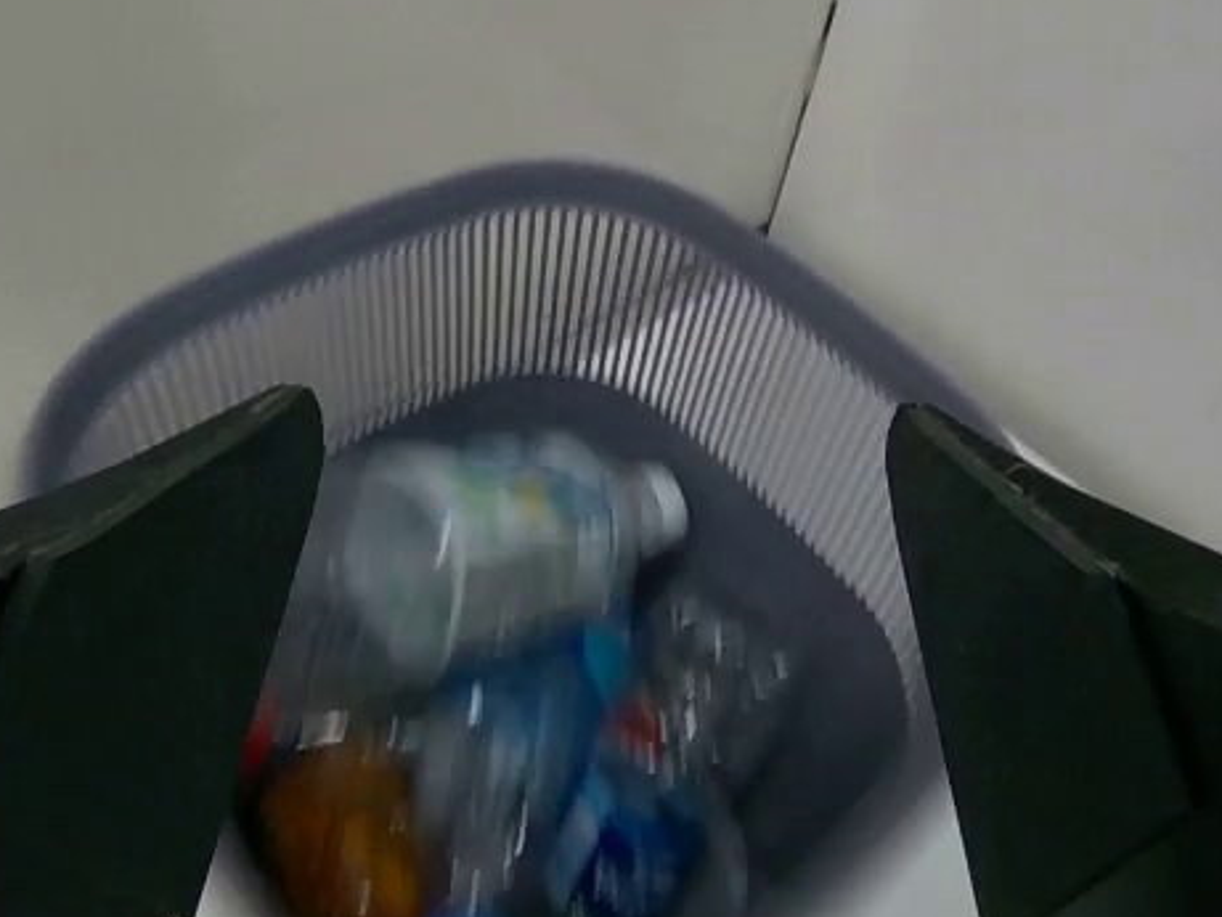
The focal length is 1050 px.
Tell me how far into the scene the bin sits, measured from the camera. A rough figure will do. Answer: About 0.42 m.
Give me a length estimate for the bottle at <486, 547>. A rough figure will do. Answer: About 0.14 m.
Estimate the bottle at <486, 547>'s real width, not how big it looks in the image. A rough figure will do. Answer: About 0.08 m.
